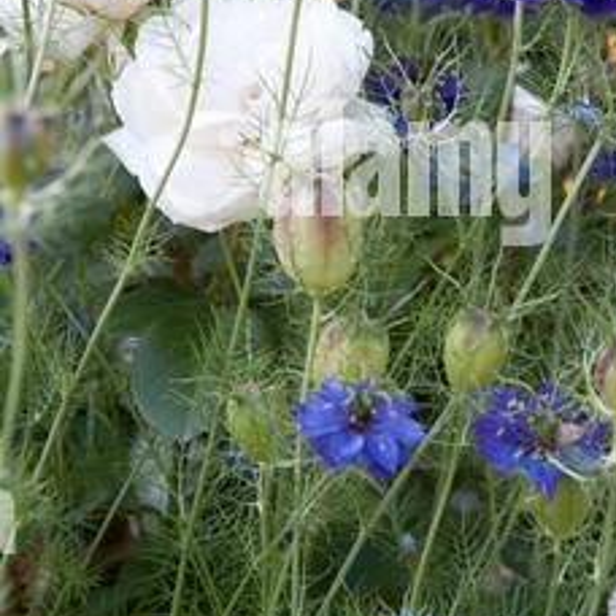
Query: So how far away from us is the nigella seed pod seen at (317, 239) in this picture?
Result: roughly 0.824 m
Query: If you stretched a string from the nigella seed pod seen at (317, 239) straight to the slender stem seen at (295, 566), how long would it be?
Result: roughly 0.087 m
Query: Does the nigella seed pod seen at (317, 239) measure wider than 0.009 m across? Write 1 for yes and 0 for no.
Result: 1
